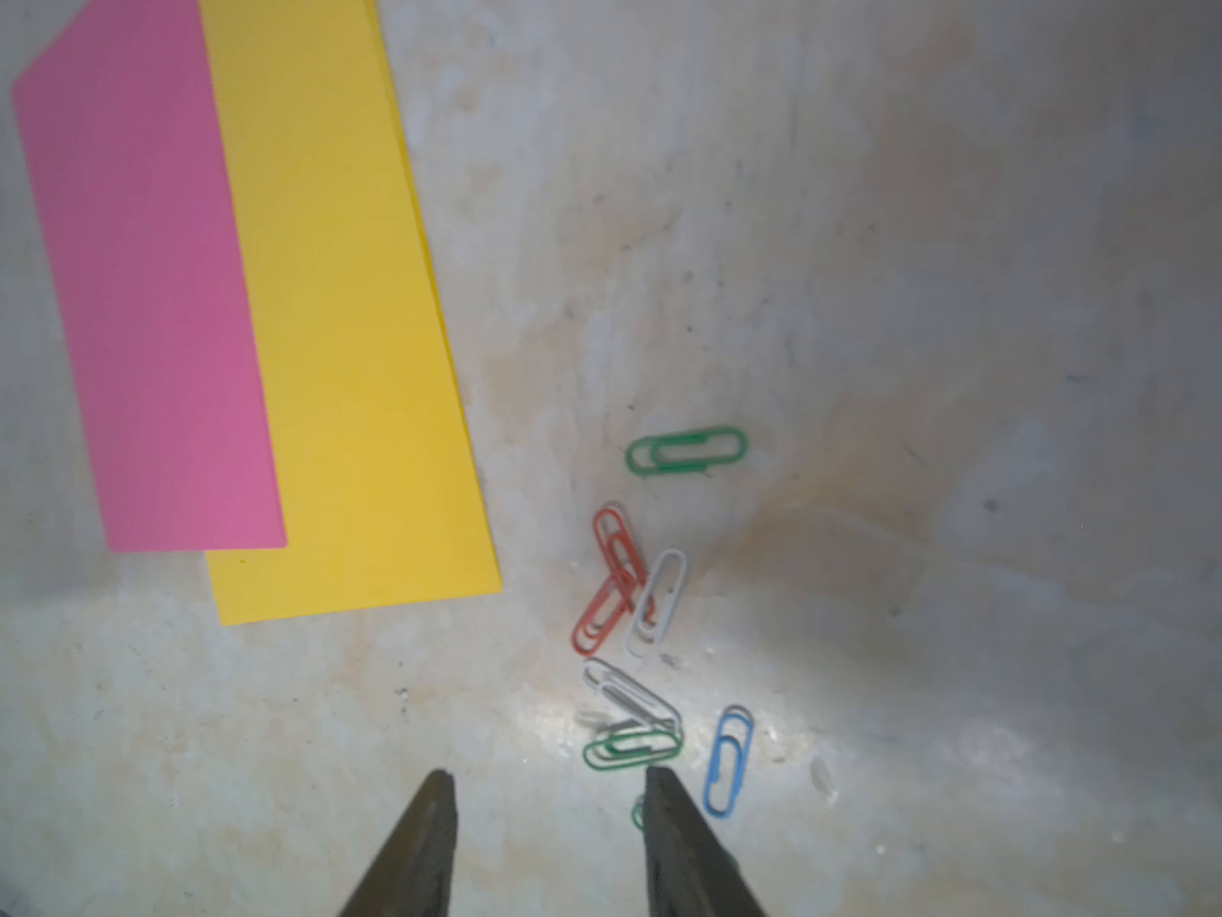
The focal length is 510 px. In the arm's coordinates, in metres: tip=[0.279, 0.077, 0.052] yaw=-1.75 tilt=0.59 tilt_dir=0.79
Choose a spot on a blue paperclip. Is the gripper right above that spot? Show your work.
Blue paperclip: at (738, 711)
Spot straight below the gripper: (638, 677)
Offset right in the image ≈ 0.024 m
Offset up in the image ≈ -0.003 m
Image right, in the arm's axes = (cos(yaw), sin(yaw)) = (cos(-1.75), sin(-1.75)) = (-0.178, -0.984)
Image up, in the arm's axes = (-sin(yaw), cos(yaw)) = (0.984, -0.178)
Move = offset right * image right + offset up * image up = 0.024 * (-0.178, -0.984) + (-0.003) * (0.984, -0.178) = (-0.007, -0.023) m
New position = tip + move = (0.279, 0.077) + (-0.007, -0.023) = (0.272, 0.054) m
Length of the move = sqrt((-0.007)^2 + (-0.023)^2) = 0.024 m
Lined up (within 0.02 m)? 0.024 >= 0.02, so no
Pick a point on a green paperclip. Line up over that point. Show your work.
Green paperclip: at (671, 441)
Spot straight below the gripper: (638, 677)
Offset right in the image ≈ 0.007 m
Offset up in the image ≈ 0.056 m
Image right, in the arm's axes = (cos(yaw), sin(yaw)) = (cos(-1.75), sin(-1.75)) = (-0.178, -0.984)
Image up, in the arm's axes = (-sin(yaw), cos(yaw)) = (0.984, -0.178)
Move = offset right * image right + offset up * image up = 0.007 * (-0.178, -0.984) + 0.056 * (0.984, -0.178) = (0.054, -0.017) m
New position = tip + move = (0.279, 0.077) + (0.054, -0.017) = (0.333, 0.060) m
Length of the move = sqrt(0.054^2 + (-0.017)^2) = 0.057 m
Lined up to begin with (within 0.02 m)? 0.057 >= 0.02, so no
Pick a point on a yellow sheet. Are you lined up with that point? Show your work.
Yellow sheet: at (371, 444)
Spot straight below the gripper: (638, 677)
Offset right in the image ≈ -0.089 m
Offset up in the image ≈ 0.052 m
Image right, in the arm's axes = (cos(yaw), sin(yaw)) = (cos(-1.75), sin(-1.75)) = (-0.178, -0.984)
Image up, in the arm's axes = (-sin(yaw), cos(yaw)) = (0.984, -0.178)
Move = offset right * image right + offset up * image up = -0.089 * (-0.178, -0.984) + 0.052 * (0.984, -0.178) = (0.067, 0.078) m
New position = tip + move = (0.279, 0.077) + (0.067, 0.078) = (0.346, 0.155) m
Length of the move = sqrt(0.067^2 + 0.078^2) = 0.103 m
Lined up (within 0.02 m)? 0.103 >= 0.02, so no
